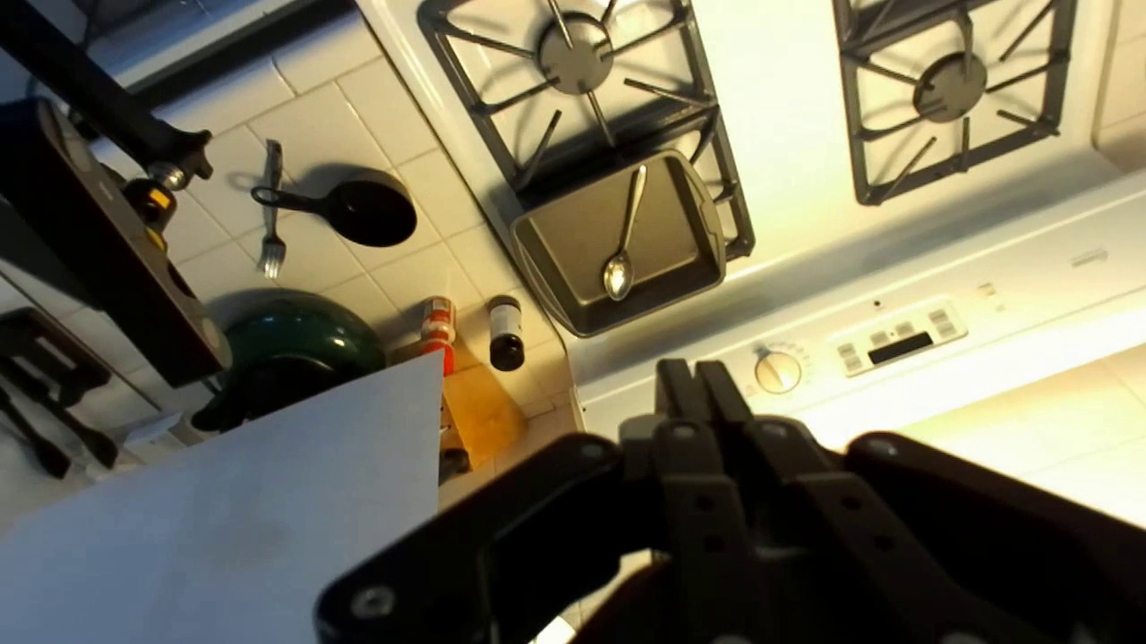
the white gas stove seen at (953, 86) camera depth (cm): 78.3
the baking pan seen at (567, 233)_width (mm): 245
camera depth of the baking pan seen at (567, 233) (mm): 829
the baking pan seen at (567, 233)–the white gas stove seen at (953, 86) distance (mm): 493
